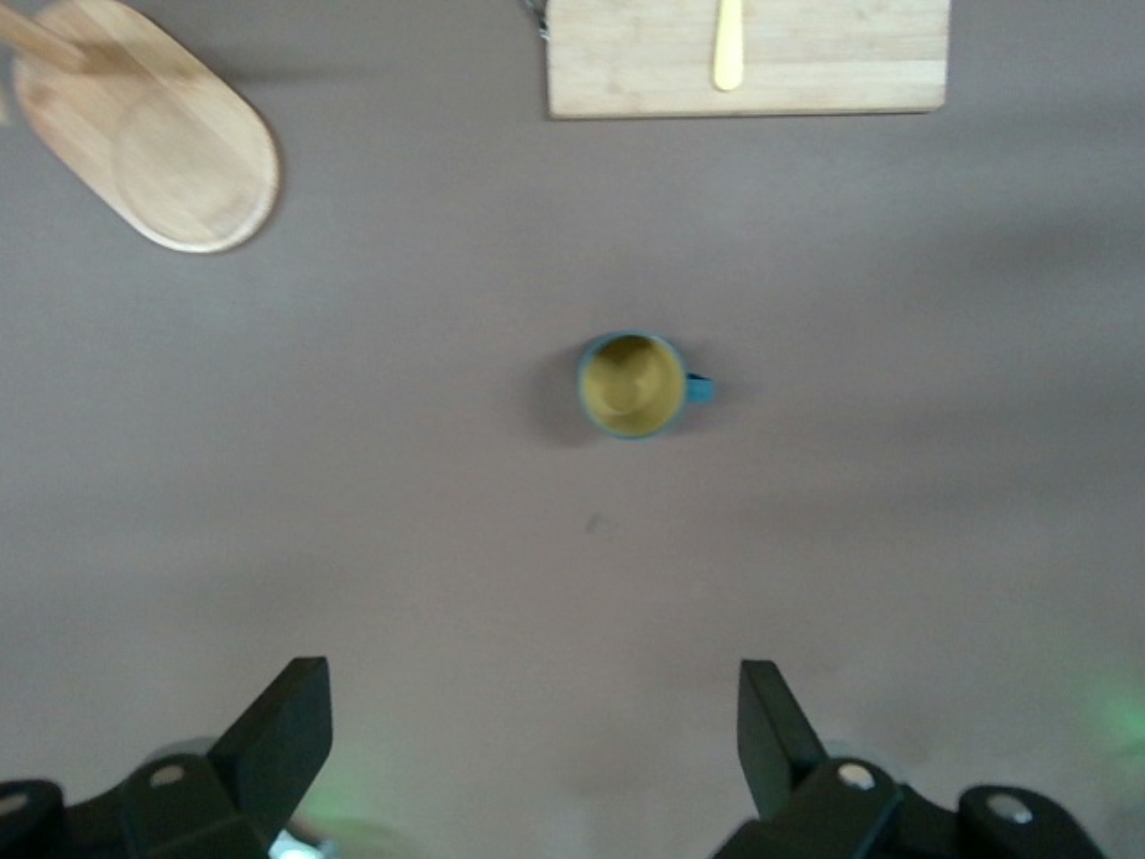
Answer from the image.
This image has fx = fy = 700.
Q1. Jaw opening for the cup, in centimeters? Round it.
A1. 9 cm

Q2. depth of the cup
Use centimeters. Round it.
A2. 58 cm

